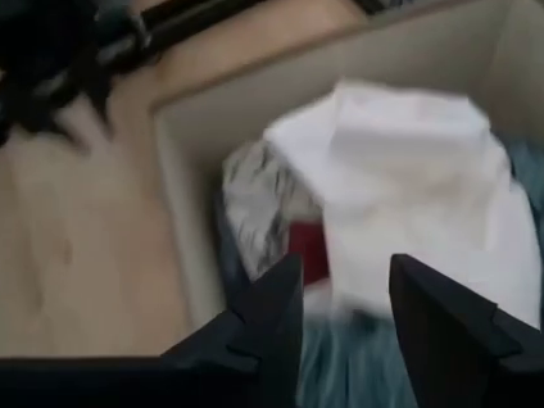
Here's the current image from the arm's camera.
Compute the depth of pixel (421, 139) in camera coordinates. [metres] 0.233 m
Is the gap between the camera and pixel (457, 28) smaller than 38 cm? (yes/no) yes
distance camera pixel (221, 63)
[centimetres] 58.0 cm
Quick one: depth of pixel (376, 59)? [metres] 0.297 m
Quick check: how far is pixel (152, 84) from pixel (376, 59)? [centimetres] 38.6 cm
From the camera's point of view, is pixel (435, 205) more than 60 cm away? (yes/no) no
